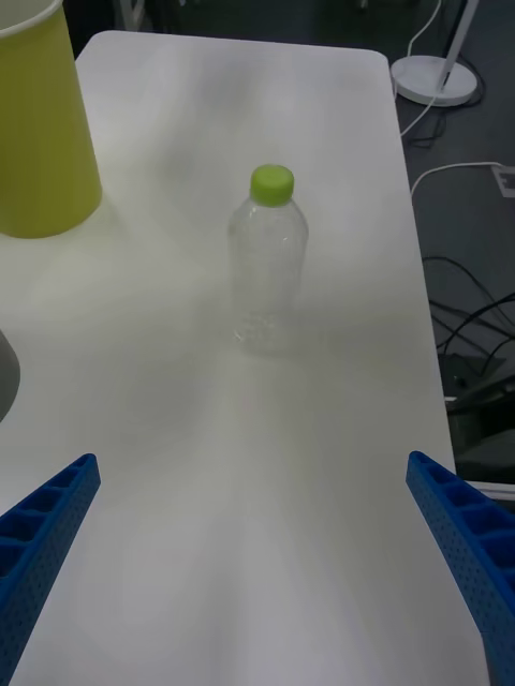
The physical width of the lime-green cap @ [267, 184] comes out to 29 millimeters.
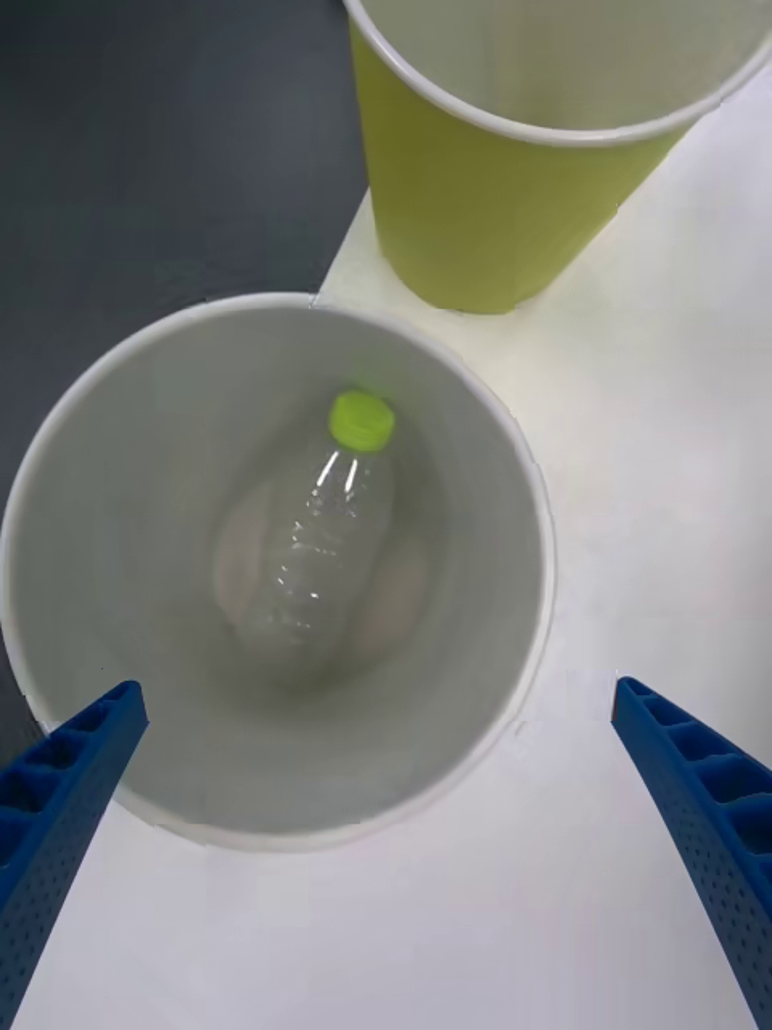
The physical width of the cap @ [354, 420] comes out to 31 millimeters.
